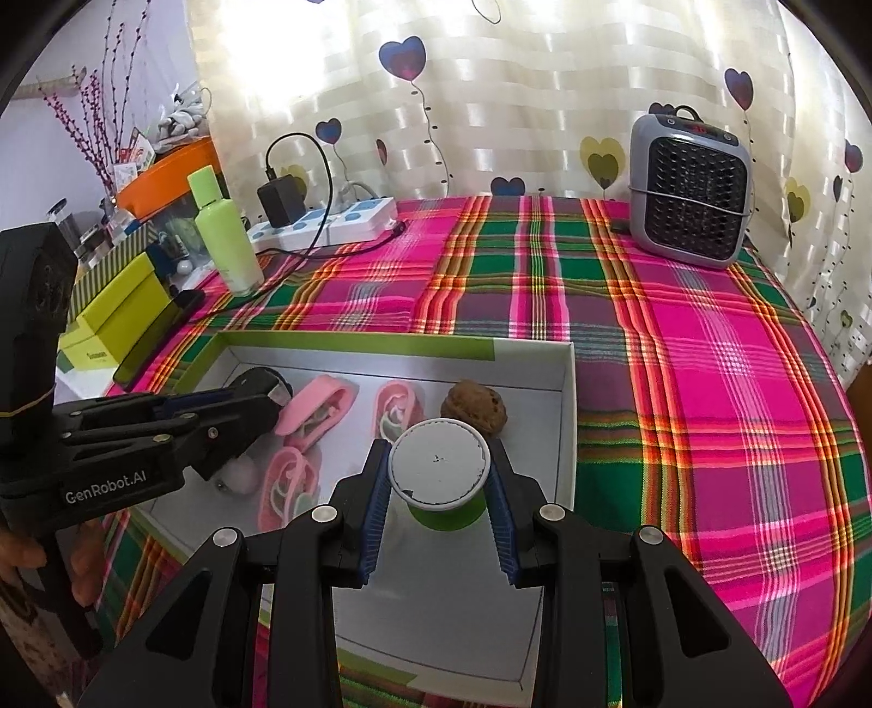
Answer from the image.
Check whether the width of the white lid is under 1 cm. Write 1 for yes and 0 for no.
0

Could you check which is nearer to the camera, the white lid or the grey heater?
The white lid

